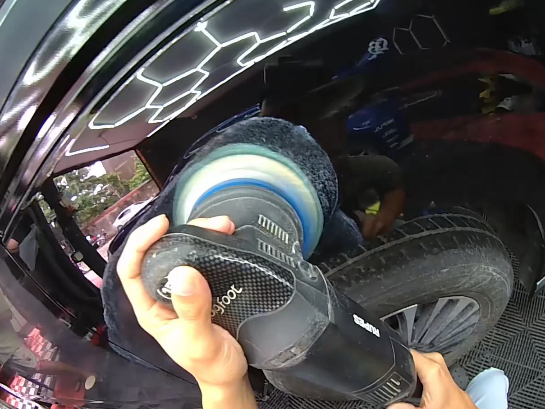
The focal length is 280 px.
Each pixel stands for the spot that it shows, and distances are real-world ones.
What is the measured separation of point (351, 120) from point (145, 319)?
49.2cm

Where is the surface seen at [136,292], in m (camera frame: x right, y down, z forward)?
(-0.081, 0.052, 0.145)

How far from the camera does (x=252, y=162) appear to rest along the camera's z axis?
0.229 meters

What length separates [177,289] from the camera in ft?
0.408

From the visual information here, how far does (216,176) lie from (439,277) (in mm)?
382

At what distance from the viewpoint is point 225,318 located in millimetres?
159

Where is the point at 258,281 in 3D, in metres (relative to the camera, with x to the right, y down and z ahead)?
(-0.007, 0.043, 0.152)

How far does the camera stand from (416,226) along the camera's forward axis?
42.3 cm

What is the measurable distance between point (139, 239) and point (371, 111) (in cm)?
50.7

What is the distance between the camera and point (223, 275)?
144 millimetres

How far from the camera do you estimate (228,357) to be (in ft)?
0.491

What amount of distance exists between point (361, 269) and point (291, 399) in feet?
2.597

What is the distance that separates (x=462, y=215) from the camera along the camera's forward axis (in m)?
0.441

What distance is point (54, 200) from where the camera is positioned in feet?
3.246

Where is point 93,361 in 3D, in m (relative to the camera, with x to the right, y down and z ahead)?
(-1.348, 1.184, 1.529)

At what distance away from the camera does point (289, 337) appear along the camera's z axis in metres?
0.152
